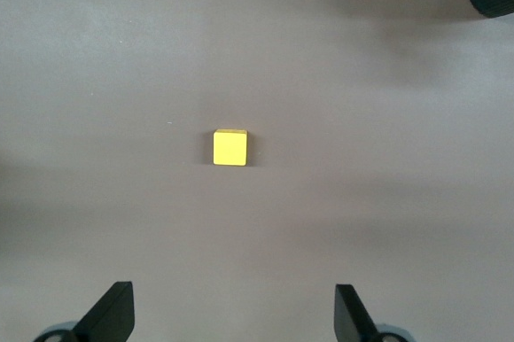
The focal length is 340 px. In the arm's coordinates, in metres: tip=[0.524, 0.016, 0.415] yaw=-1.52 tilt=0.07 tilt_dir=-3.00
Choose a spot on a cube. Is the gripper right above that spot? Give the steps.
Cube: at (229, 148)
Spot straight below the gripper: (249, 156)
Error right in the image ≈ -0.028 m
Error up in the image ≈ 0.020 m
Image right, in the arm's axes = (cos(yaw), sin(yaw)) = (cos(-1.52), sin(-1.52)) = (0.051, -0.999)
Image up, in the arm's axes = (-sin(yaw), cos(yaw)) = (0.999, 0.051)
Move = error right × image right + error up × image up = -0.028 × (0.051, -0.999) + 0.020 × (0.999, 0.051) = (0.019, 0.029) m
Target = tip + move = (0.524, 0.016) + (0.019, 0.029) = (0.543, 0.045) m
Length of the move = √(0.019² + 0.029²) = 0.035 m
Lined up (within 0.02 m)? 0.035 ≥ 0.02, so no
